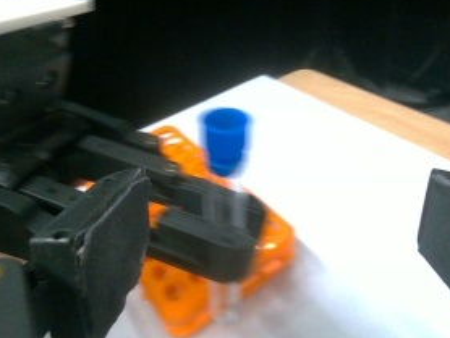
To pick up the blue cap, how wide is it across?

approx. 0.5 inches

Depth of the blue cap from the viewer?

approx. 4.6 inches

